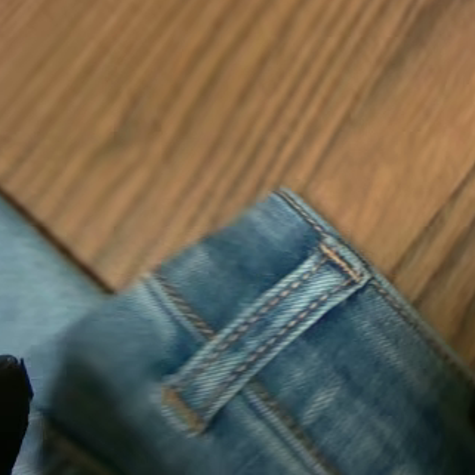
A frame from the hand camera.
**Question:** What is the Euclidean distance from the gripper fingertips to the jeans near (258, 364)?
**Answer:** 1.8 centimetres.

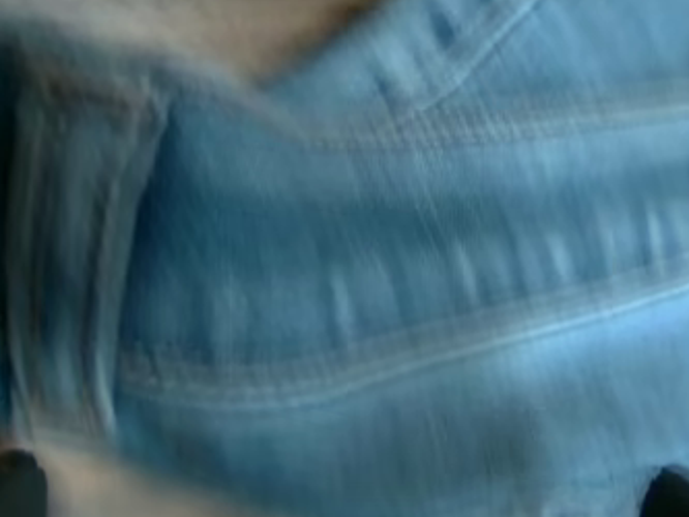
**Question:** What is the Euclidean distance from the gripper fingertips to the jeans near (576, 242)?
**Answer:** 9.1 centimetres.

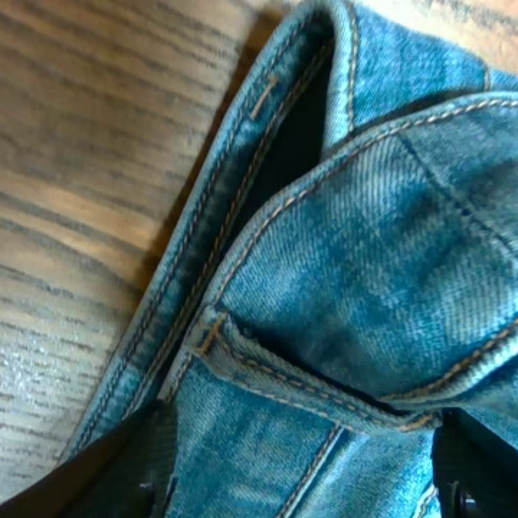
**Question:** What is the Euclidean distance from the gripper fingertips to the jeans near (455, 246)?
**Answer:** 4.8 centimetres.

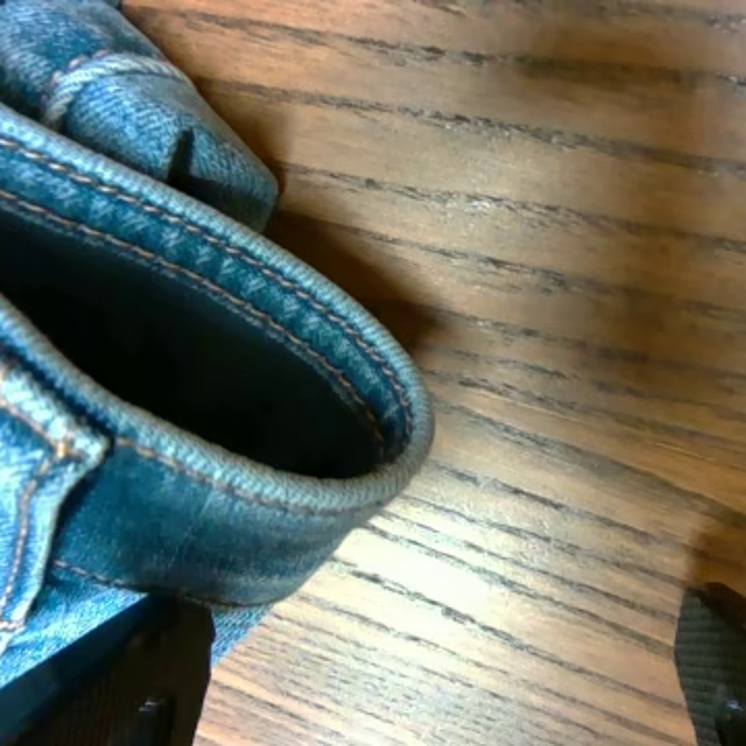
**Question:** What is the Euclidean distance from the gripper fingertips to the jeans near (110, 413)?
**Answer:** 5.2 centimetres.

